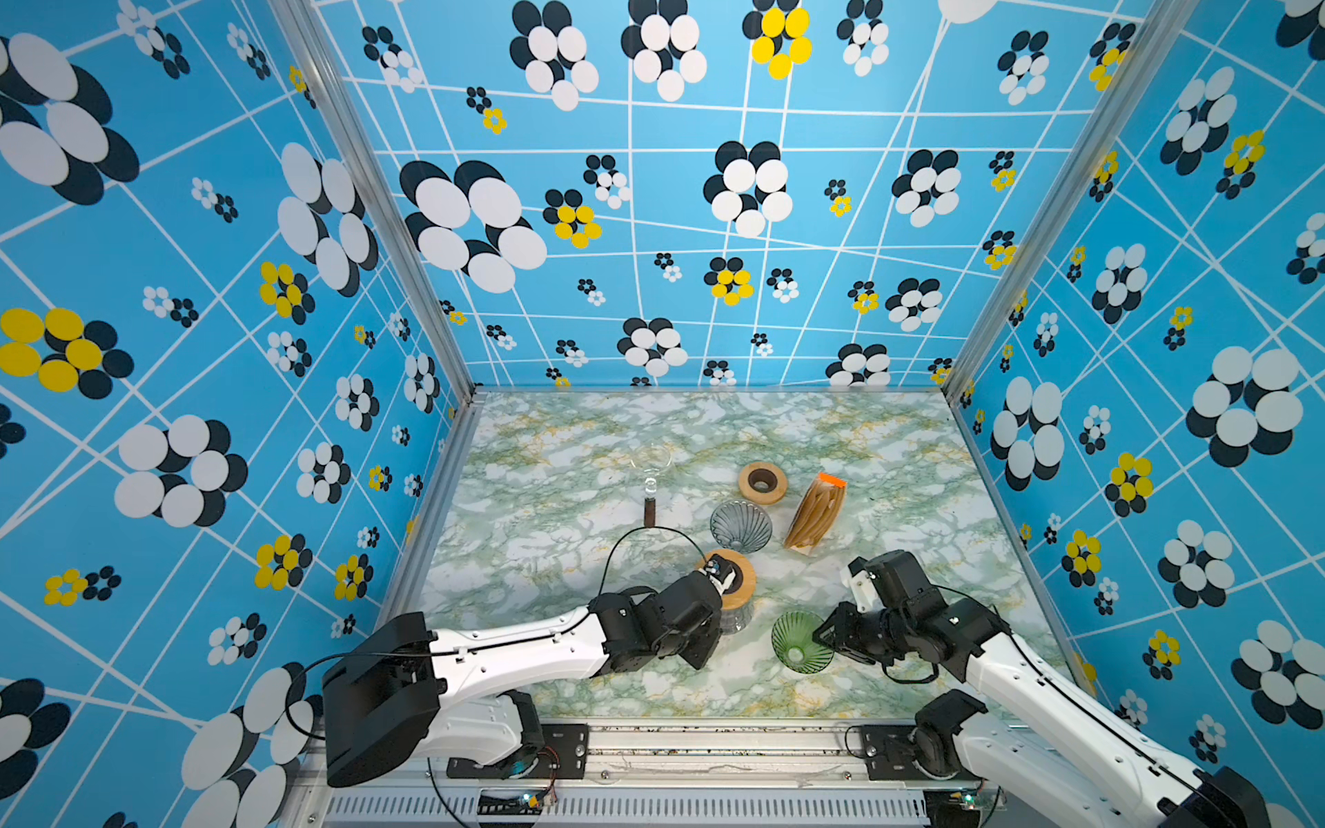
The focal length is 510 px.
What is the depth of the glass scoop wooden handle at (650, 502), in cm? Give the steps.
Edges: (650, 476), (650, 527)
Actual size ~ 10.0 cm
Size in pixels = 527 - 476 = 51 px
Depth = focal length * actual size / size in pixels = 510 * 10.0 / 51 = 100.0 cm
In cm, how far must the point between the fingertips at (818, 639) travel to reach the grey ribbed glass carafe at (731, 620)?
14.1
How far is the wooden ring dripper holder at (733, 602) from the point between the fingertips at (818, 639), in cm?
15.2
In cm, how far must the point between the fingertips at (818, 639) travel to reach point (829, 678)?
7.5
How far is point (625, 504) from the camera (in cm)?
102.8
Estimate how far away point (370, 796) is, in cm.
72.2
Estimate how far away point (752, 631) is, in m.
0.867
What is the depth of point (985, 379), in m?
1.162
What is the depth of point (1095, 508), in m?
0.847
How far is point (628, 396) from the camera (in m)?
1.227
